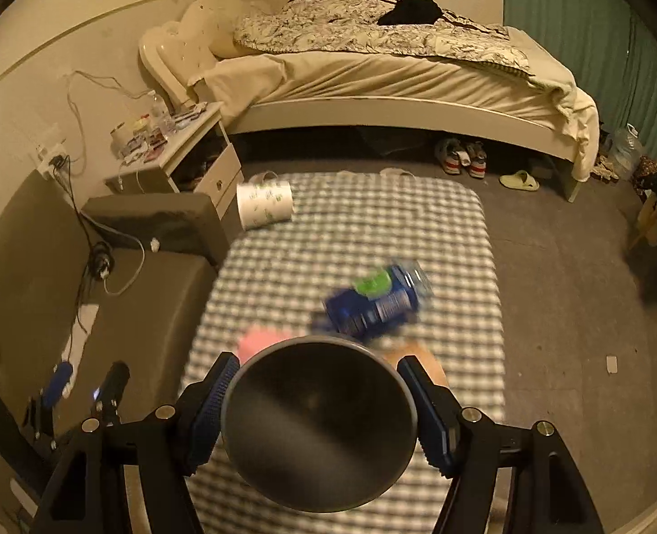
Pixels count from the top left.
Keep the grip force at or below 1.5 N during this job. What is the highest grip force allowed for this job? 1.5 N
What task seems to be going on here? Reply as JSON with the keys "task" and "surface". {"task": "moving tableware", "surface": "cloth-covered table"}
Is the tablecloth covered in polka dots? No, it's checkered.
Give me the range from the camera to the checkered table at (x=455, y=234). Approximately 381 mm.
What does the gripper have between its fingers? A round, dark grey cup or bowl
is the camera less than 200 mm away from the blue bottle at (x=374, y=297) No.
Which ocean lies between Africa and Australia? The Indian Ocean lies between Africa and Australia.
